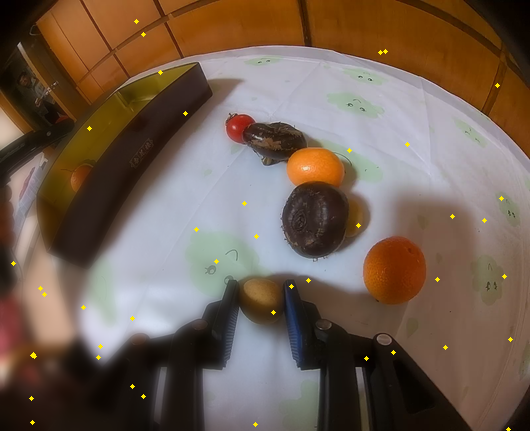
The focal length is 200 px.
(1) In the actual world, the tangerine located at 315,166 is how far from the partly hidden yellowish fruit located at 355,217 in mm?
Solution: around 42 mm
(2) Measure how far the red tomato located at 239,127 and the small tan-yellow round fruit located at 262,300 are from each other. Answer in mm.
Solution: around 142 mm
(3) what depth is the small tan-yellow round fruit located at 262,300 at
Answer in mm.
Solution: around 104 mm
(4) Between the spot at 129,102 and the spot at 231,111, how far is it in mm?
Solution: around 306 mm
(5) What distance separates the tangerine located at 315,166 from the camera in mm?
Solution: around 125 mm
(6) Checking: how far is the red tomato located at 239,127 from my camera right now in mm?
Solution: around 162 mm
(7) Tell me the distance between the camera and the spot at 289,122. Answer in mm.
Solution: around 181 mm
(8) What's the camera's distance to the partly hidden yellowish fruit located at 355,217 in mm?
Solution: around 117 mm
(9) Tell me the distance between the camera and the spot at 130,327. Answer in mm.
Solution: around 127 mm
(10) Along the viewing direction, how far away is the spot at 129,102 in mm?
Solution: around 305 mm
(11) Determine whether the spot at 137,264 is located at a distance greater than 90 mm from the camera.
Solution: yep
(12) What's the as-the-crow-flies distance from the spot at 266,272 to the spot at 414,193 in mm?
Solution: around 137 mm
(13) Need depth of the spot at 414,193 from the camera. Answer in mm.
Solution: around 132 mm
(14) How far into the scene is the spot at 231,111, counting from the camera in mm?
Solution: around 204 mm
